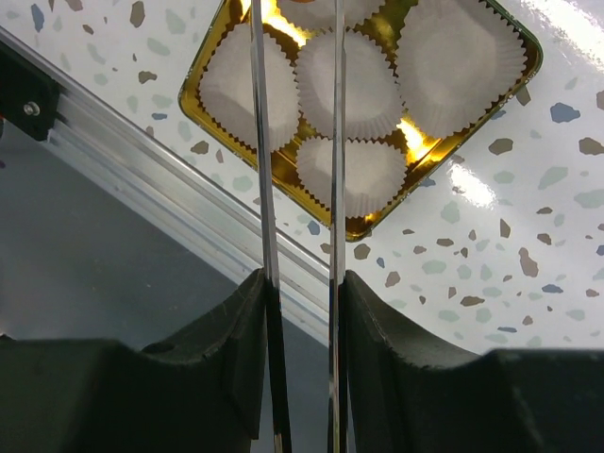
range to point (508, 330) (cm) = 34.8
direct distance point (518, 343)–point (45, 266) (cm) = 57.4
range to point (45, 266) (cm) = 49.2
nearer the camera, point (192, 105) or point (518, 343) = point (192, 105)
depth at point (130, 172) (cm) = 37.4
